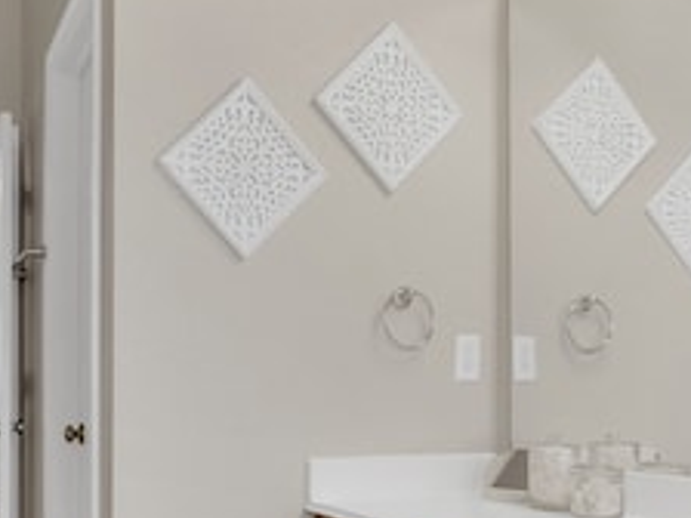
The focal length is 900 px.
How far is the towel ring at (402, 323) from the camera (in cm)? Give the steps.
Edge pixels: (406, 285), (406, 352)
Real size ≈ 16.8 cm
Size in pixels = 352 - 285 = 67 px
Depth = focal length * real size / size in pixels = 900 * 16.8 / 67 = 225.7 cm
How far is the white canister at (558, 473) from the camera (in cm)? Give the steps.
Edge pixels: (554, 443), (554, 510)
Real size ≈ 14.7 cm
Size in pixels = 510 - 443 = 67 px
Depth = focal length * real size / size in pixels = 900 * 14.7 / 67 = 197.5 cm
